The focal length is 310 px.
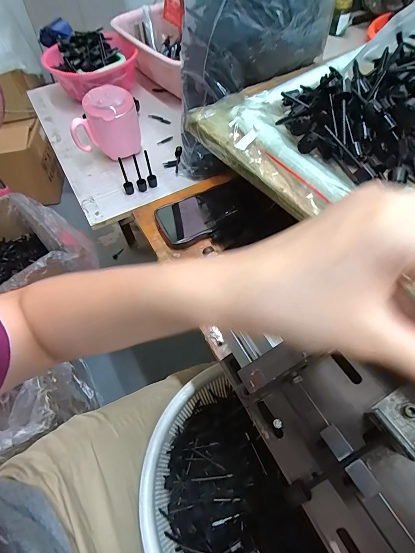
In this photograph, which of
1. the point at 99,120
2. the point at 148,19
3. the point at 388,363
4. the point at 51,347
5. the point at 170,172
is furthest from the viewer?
the point at 148,19

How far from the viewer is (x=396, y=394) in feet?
0.832

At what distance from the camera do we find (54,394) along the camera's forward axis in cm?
60.2

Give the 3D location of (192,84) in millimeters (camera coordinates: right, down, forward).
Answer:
(-21, -271, 431)

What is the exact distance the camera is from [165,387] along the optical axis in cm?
56.4

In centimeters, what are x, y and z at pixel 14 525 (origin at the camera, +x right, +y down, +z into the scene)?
(-18.4, 23.8, 29.2)

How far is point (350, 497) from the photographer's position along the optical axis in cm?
24.3

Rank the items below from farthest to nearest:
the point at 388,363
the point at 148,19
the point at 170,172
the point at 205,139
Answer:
the point at 148,19 → the point at 170,172 → the point at 205,139 → the point at 388,363

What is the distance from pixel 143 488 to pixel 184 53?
0.609 metres

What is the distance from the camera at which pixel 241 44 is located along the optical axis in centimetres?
37.1

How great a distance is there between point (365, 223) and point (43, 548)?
38.3 centimetres

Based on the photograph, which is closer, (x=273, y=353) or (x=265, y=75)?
(x=273, y=353)

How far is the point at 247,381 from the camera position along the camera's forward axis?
23.4 centimetres

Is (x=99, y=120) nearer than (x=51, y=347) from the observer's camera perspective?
No

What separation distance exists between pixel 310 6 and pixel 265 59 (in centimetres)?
6.6

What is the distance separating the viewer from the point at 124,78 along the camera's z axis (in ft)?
2.037

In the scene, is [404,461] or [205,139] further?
[205,139]

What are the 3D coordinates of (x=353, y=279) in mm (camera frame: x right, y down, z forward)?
(55, 1, 116)

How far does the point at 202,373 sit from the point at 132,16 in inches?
30.17

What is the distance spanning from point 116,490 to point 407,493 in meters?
0.345

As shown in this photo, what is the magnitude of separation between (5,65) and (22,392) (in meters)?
1.298

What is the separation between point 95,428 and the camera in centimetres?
44.6

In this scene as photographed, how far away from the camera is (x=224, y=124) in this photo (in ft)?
1.102
